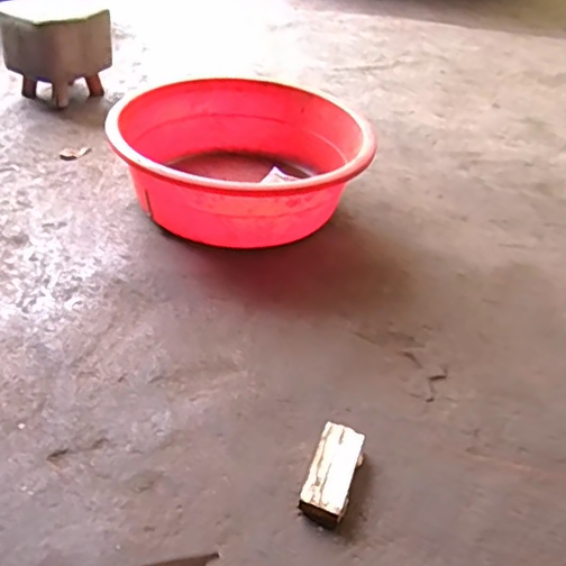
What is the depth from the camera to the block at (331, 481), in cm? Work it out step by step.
Edges: (349, 427), (315, 522)
Actual size across the line of sight ≈ 14.7 cm
Size in the image = sqrt((349 - 315)^2 + (522 - 427)^2) = 101 px
Focal length ≈ 640 px
Distance = focal length * actual size / size in the image = 640 * 14.7 / 101 = 93.1 cm
